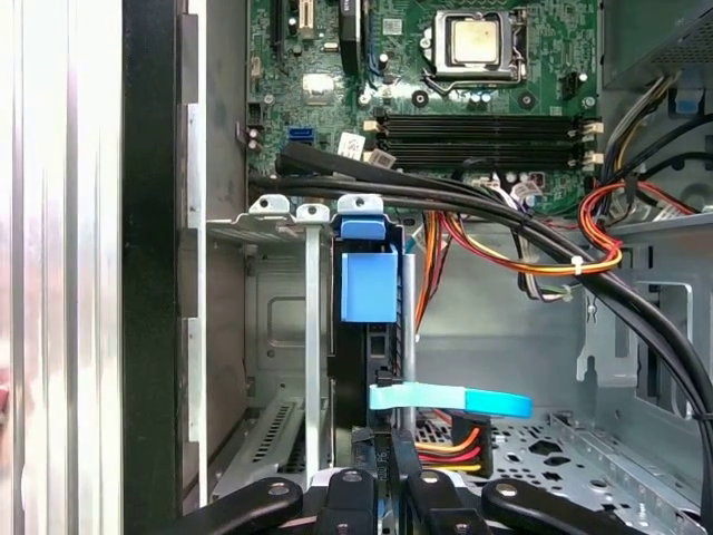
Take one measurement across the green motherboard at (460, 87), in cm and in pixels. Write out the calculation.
True size ≈ 24.5 cm
Edge pixels: (250, 87), (596, 87)
Size in the image = 596 - 250 = 346 px
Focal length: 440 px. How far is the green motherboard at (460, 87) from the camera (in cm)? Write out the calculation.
Depth = focal length × true size / size in the image = 440 × 24.5 / 346 = 31.2 cm
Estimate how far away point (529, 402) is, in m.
0.17
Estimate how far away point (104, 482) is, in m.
0.33
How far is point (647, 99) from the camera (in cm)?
29.6
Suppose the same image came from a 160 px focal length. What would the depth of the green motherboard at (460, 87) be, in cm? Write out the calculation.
Depth = focal length × true size / size in the image = 160 × 24.5 / 346 = 11.3 cm
